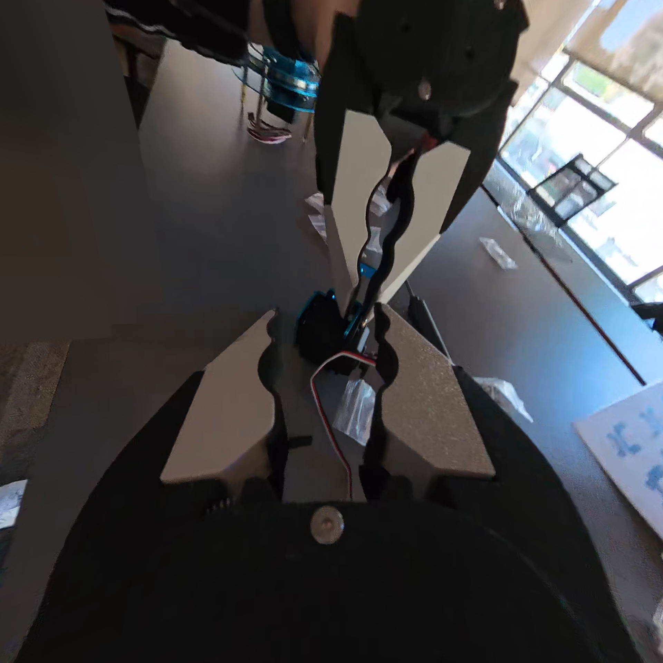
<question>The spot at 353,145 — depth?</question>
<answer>130 mm</answer>
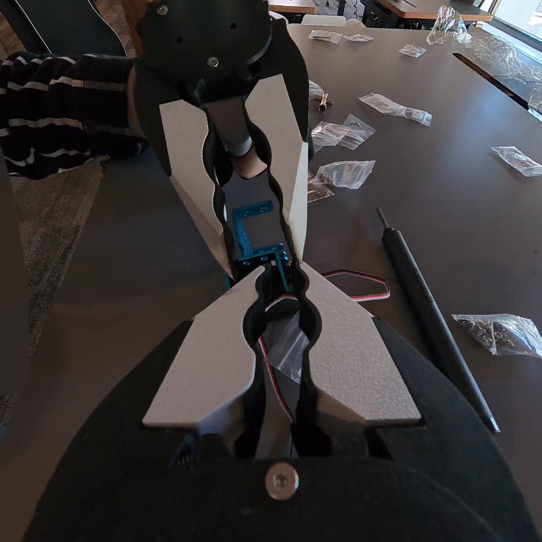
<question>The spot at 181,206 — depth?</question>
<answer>263 mm</answer>
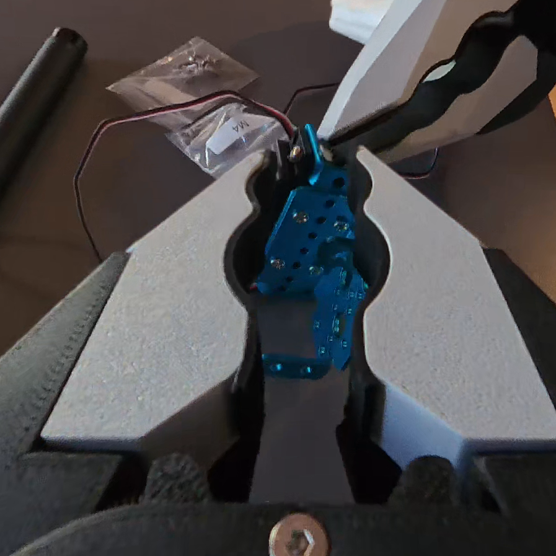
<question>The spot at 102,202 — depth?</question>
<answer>198 mm</answer>
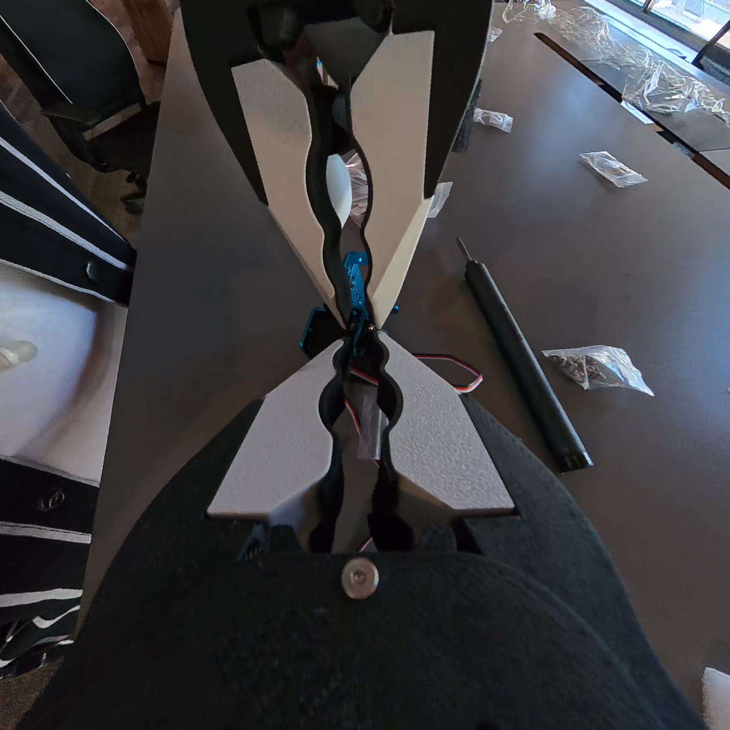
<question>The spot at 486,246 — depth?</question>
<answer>266 mm</answer>
